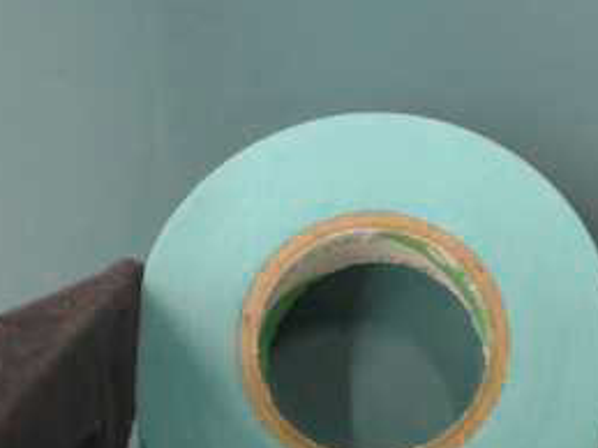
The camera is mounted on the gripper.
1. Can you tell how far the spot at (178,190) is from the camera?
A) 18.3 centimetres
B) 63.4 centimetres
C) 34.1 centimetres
A
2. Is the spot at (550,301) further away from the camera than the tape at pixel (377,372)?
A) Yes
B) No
B
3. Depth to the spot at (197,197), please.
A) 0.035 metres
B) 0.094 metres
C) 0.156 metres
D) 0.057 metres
C
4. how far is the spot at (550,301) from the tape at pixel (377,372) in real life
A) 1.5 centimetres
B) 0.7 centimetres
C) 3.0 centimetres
C
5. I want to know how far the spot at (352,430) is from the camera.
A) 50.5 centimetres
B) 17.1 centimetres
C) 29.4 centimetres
B
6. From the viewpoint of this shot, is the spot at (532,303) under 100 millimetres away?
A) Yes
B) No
B
